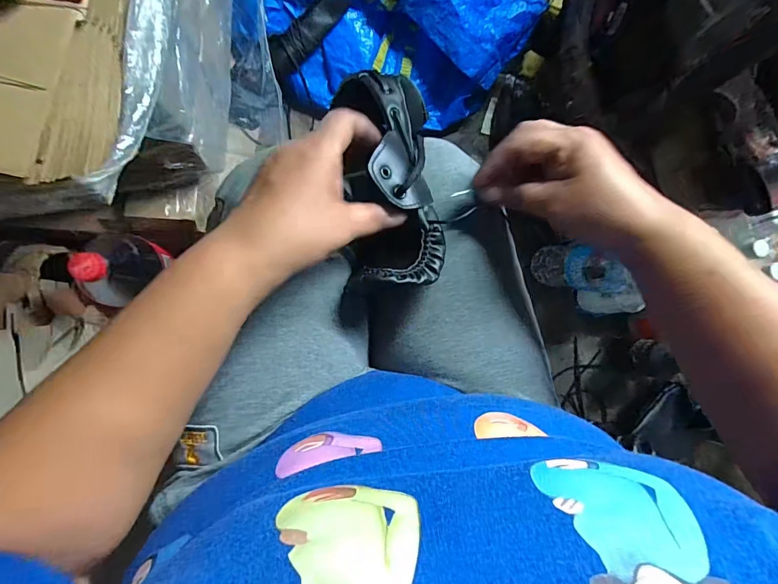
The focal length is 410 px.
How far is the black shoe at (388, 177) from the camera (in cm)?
30.4
